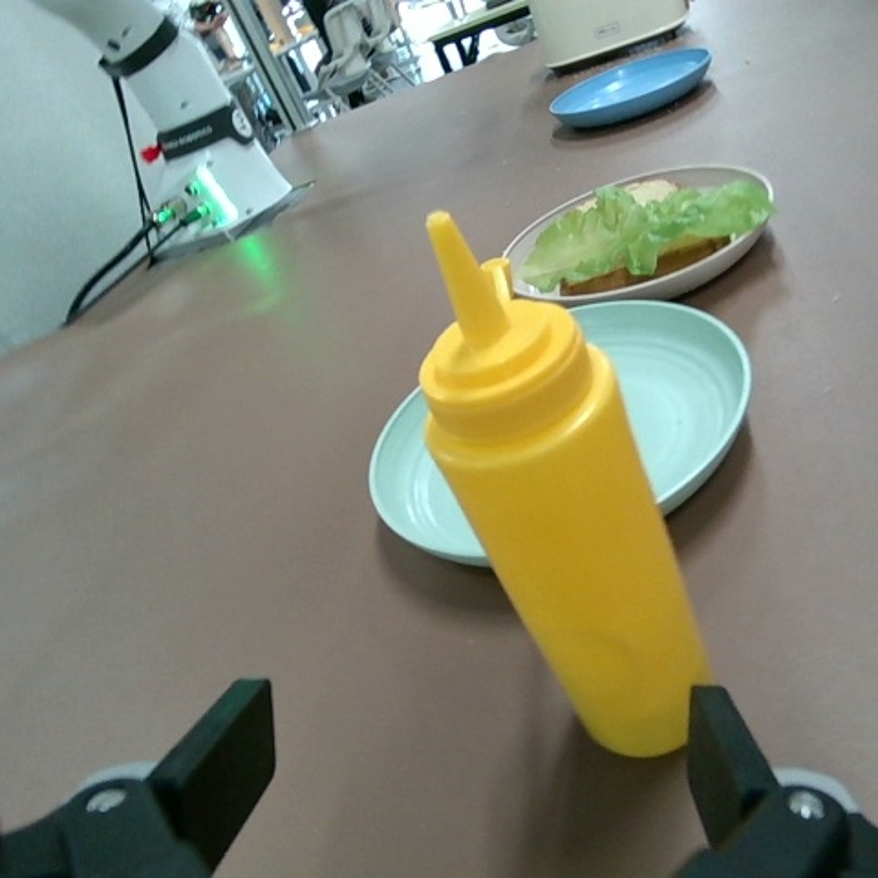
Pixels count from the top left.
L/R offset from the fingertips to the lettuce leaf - right by 7.1 cm
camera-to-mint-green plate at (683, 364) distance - 38.1 cm
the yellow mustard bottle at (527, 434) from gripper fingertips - 6.4 cm
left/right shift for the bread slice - right by 11.1 cm
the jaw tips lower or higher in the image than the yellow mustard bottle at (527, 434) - lower
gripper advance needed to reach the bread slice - 30.8 cm
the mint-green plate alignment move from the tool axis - right by 9.2 cm / up by 7.6 cm
